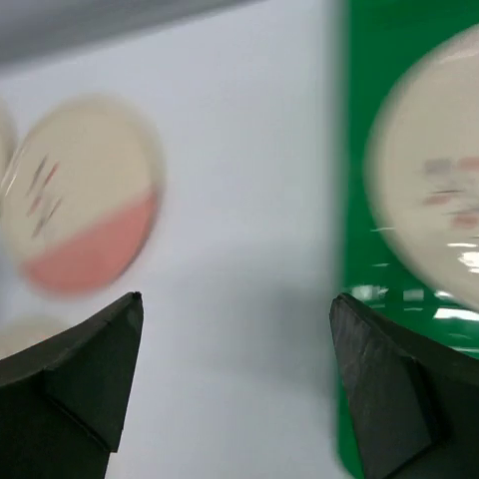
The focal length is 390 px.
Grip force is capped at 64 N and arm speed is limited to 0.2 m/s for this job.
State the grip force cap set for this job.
64 N
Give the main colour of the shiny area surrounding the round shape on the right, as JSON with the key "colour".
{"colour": "green"}
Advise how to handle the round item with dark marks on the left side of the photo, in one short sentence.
Grip it gently by its opposite edges.
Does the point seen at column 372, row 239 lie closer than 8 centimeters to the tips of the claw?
no
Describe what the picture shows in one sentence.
A blurry close-up shows two black gripper fingers over a pale surface, with round cream-coloured shapes on the left and a shiny coloured item bearing a round cream shape on the right.
